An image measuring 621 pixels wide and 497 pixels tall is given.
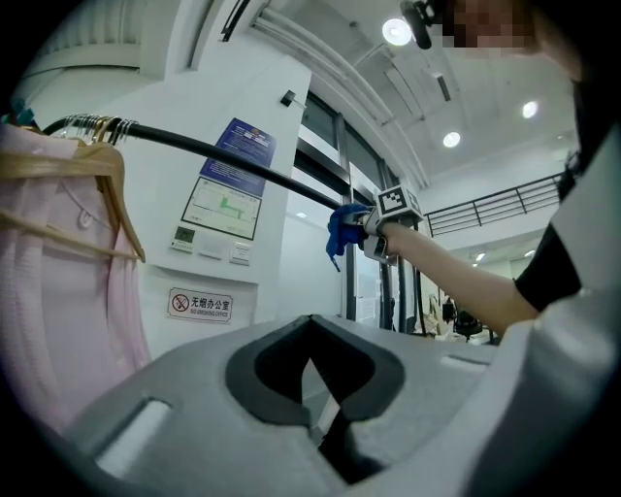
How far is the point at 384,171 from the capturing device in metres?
3.193

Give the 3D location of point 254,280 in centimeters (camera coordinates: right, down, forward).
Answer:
(-23.4, 14.3, 58.1)

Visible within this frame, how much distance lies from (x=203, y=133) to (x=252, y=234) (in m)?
0.577

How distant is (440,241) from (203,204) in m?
5.281

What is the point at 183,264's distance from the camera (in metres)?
0.422

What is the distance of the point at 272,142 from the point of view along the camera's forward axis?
76.5 centimetres

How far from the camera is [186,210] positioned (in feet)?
1.482

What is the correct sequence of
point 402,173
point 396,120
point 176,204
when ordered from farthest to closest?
point 402,173
point 396,120
point 176,204

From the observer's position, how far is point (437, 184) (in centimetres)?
382.4

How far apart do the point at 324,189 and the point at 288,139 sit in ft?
2.589

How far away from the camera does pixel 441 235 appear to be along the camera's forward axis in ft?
11.661

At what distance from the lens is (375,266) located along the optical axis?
192.1 cm

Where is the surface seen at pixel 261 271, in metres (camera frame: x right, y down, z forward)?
(-0.212, 0.109, 0.607)

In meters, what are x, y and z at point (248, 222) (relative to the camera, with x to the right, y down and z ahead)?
(-0.270, -0.101, 0.607)

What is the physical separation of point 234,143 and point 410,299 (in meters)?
3.687

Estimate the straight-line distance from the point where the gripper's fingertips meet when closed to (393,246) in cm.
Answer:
24.2

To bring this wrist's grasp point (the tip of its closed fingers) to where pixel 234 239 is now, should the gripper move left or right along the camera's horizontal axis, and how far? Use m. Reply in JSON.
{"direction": "left", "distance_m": 0.318}

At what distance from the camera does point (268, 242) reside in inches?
25.72

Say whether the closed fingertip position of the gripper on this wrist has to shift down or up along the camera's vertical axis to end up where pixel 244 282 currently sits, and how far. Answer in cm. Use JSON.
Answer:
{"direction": "down", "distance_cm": 10.3}

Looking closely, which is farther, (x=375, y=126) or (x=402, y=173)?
(x=402, y=173)

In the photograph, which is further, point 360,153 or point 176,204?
point 360,153

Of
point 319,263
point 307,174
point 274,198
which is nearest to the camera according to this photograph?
point 274,198

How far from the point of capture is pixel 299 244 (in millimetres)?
1189

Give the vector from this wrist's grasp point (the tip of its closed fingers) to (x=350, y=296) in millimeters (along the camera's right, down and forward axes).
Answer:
(390, 453, 1283)

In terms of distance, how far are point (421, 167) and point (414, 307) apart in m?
3.880

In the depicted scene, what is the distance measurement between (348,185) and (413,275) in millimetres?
2796

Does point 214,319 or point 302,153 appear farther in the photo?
point 302,153
